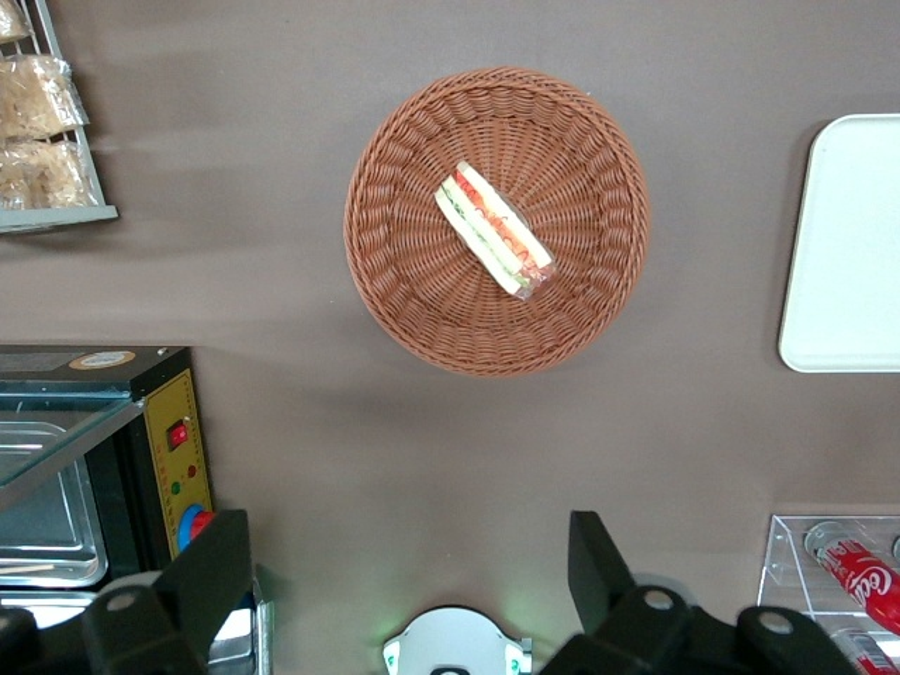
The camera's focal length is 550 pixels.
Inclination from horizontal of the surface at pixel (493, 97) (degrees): 62
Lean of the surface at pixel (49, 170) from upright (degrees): 74
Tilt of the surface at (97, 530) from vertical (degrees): 70
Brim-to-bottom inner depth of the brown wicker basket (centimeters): 4.2
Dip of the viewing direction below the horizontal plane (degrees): 74
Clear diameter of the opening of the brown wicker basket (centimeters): 27.5
